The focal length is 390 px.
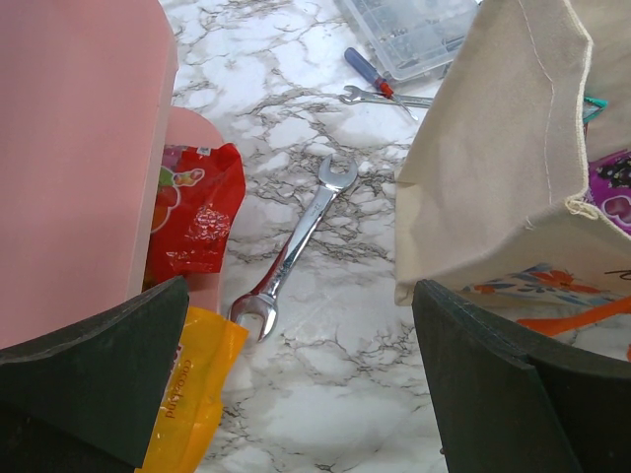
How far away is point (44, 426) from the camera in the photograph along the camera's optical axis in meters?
0.07

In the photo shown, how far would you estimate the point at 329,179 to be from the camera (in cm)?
43.0

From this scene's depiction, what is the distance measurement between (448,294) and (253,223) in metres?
0.32

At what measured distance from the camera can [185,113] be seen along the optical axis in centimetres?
43.8

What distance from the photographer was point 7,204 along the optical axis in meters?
0.22

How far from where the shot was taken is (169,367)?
0.436 feet

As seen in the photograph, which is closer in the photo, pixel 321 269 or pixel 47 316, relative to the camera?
pixel 47 316

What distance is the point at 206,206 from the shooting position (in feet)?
1.08

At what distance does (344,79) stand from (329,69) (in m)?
0.03

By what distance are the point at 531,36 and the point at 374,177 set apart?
0.25m

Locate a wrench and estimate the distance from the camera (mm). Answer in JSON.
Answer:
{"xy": [296, 241], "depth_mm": 409}

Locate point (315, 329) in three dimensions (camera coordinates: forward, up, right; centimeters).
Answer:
(38.0, -8.7, -0.3)

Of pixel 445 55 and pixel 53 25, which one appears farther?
pixel 445 55

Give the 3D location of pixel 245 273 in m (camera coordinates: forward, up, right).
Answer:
(0.403, -0.034, -0.075)

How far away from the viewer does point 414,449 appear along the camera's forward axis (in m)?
0.34

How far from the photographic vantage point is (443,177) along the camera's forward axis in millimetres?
306

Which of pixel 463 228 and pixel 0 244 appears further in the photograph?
pixel 463 228

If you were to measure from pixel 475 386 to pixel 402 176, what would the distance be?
32.2 centimetres
